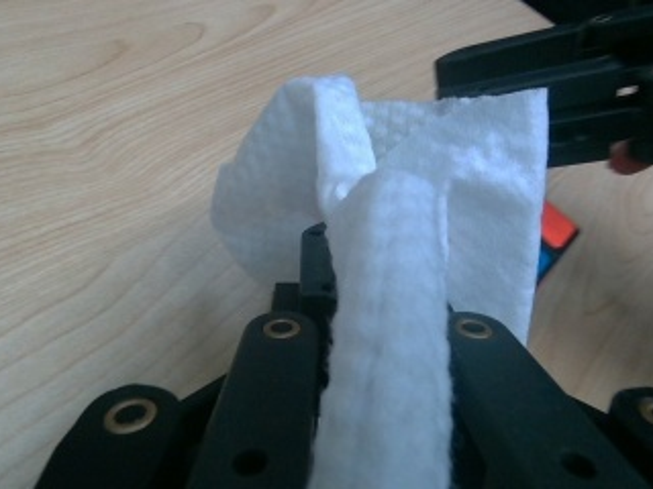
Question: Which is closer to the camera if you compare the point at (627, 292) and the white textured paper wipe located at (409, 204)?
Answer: Looks like the white textured paper wipe located at (409, 204).

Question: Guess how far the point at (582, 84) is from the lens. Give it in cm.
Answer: Estimated at 9.1 centimetres.

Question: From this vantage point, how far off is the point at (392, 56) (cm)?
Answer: 25.7 centimetres, roughly.

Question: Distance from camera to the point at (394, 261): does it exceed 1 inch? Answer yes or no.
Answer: Yes

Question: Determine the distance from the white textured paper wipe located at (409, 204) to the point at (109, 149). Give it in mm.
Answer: About 132 millimetres apart.

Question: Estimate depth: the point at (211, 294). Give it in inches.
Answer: Looks like 5.6 inches.

